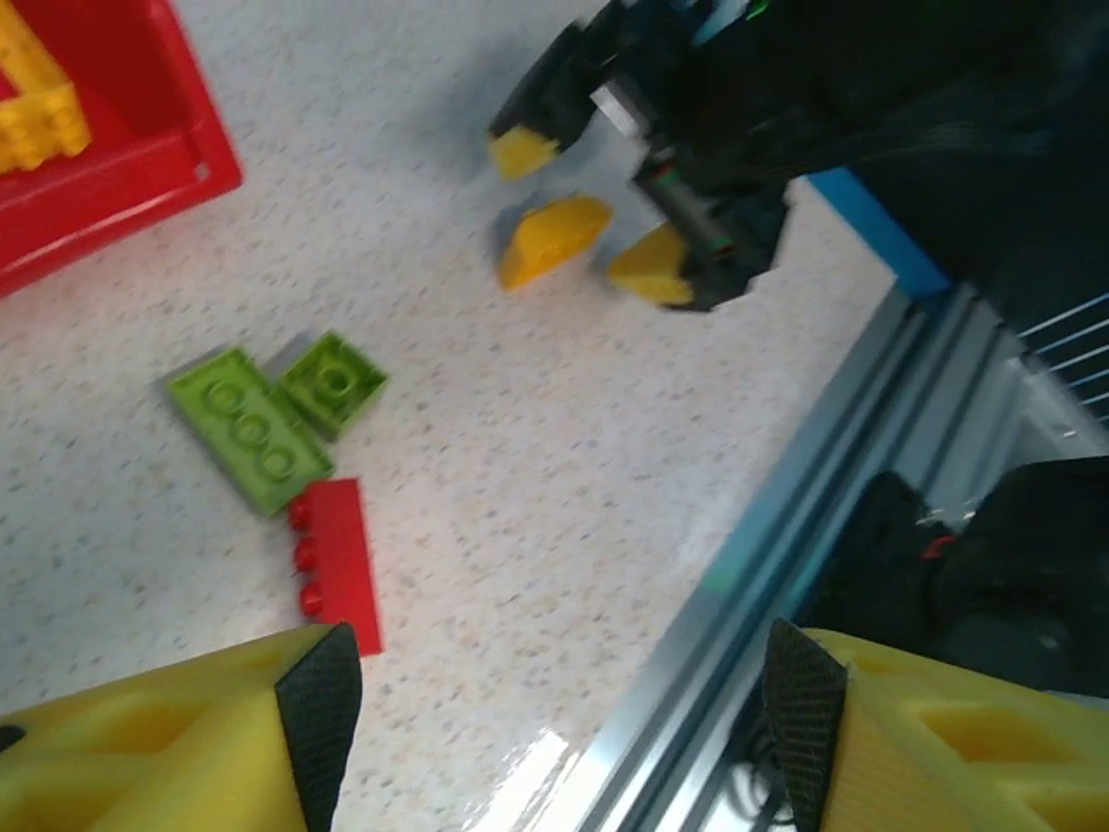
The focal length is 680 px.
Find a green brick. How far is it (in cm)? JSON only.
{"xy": [264, 446], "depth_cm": 26.1}
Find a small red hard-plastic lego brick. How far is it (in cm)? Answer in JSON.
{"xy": [333, 546], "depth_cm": 23.9}
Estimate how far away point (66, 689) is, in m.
0.22
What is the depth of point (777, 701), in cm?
8.9
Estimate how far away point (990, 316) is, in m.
0.52
